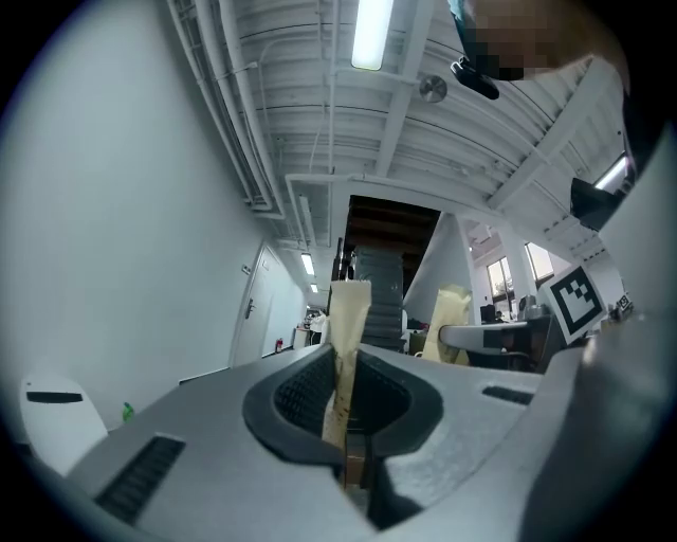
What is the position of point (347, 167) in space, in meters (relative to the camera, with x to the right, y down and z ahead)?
(0.107, -1.178, 1.683)

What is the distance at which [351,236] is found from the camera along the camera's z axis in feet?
7.522

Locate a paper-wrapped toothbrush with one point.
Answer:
(347,318)

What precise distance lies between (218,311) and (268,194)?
4.947ft

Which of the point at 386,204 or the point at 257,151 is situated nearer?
the point at 257,151

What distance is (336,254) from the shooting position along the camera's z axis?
3.134 meters

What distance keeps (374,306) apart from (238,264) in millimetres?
1754

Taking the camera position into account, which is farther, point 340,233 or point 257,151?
point 340,233

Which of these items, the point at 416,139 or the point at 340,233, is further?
the point at 340,233

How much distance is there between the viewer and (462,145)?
1177 mm

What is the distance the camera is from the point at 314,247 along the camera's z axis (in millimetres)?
2934

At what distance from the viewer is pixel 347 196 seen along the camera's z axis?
1801 mm

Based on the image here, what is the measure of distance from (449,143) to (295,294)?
4.434 metres

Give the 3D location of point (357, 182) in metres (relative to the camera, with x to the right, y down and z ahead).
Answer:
(0.202, -0.934, 1.604)

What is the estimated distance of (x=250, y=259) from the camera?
2.154m

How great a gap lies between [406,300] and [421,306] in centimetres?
54.2

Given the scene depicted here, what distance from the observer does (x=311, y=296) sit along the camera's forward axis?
4475mm

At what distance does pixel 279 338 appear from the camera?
3629 mm
